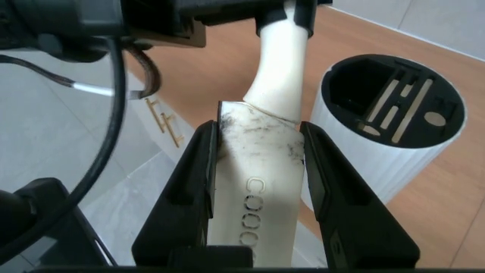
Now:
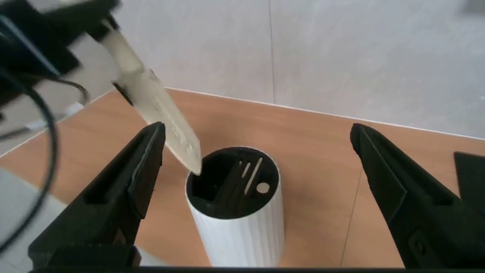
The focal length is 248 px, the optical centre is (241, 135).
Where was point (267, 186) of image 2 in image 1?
[442, 118]
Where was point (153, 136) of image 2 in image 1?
on the gripper
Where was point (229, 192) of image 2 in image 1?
[382, 111]
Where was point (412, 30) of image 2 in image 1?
out of view
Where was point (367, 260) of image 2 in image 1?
out of view
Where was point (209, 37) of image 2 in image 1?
out of view
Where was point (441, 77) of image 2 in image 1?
out of view
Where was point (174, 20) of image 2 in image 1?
out of view
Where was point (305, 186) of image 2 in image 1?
hidden
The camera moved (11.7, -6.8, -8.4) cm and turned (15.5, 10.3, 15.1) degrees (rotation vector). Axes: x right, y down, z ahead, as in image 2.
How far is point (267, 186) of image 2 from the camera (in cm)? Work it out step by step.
Same point in image 1: (442, 118)
Lens distortion: small
Corrected for the turn = (442, 118) rotated by (-15.5, -10.3, -15.1) degrees = (375, 143)
Shift in x = 375 - 267 = 108 px
Pixels from centre = 375 - 241 = 134 px
Depth = (focal length * move right - pixels from centre * move ahead) / shift = (248 * 11.7 - 134 * (-8.4)) / 108 = (2901.6 - (-1125.6)) / 108 = 4027.2 / 108 = 37.3 cm
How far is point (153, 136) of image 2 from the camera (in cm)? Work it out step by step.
Same point in image 1: it moves with the camera, so can't triangulate
Estimated depth ~ 11.0 cm
